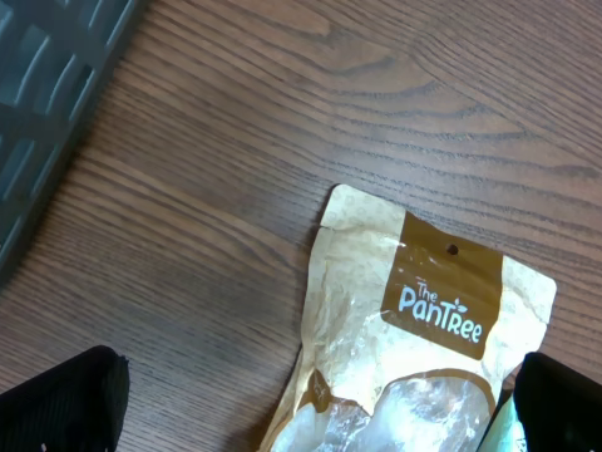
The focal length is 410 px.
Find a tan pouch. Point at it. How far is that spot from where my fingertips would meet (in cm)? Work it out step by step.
Where the fingertips would meet: at (311, 371), depth: about 9.5 cm
Tan pouch: at (428, 309), depth: about 21.6 cm
Forward = object depth - fingertip depth = 21.6 - 9.5 = 12.1 cm
Right of the fingertips: about 6.1 cm
Down from the fingertips: about 1.0 cm
Total distance = sqrt(forward^2 + right^2 + down^2) = sqrt(12.1^2 + 6.1^2 + 1.0^2) = 13.6 cm
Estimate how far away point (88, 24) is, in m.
0.159
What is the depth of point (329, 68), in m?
0.230
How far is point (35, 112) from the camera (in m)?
0.158
